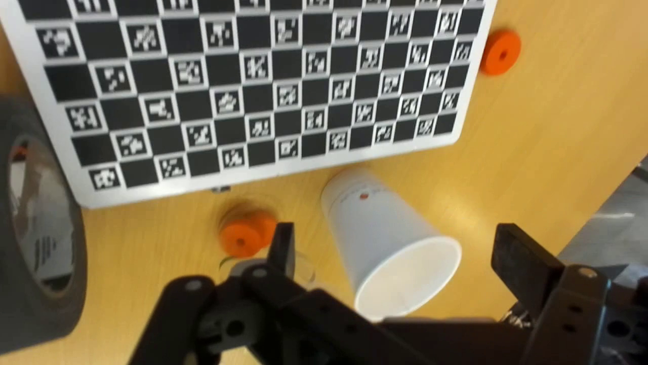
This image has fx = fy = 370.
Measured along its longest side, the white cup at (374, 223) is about 11.6 centimetres.
